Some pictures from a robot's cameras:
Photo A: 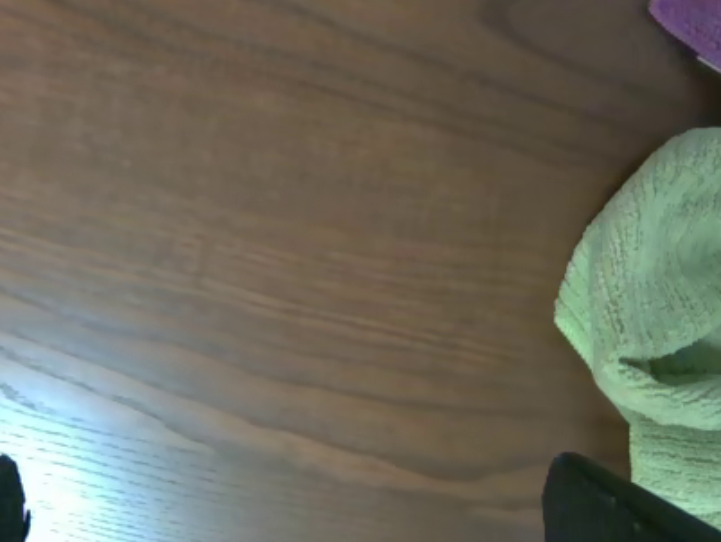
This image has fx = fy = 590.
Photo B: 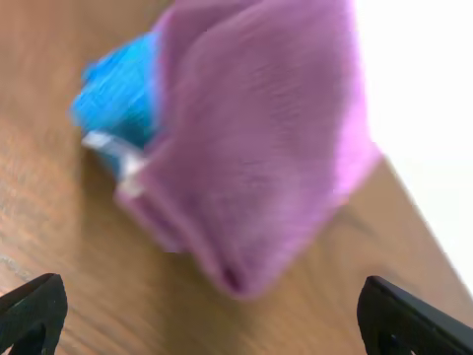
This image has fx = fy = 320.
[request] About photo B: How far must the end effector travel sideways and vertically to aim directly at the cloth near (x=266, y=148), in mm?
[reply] 30 mm to the right, 14 mm up
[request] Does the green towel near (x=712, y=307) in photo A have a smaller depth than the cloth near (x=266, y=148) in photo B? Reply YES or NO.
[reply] NO
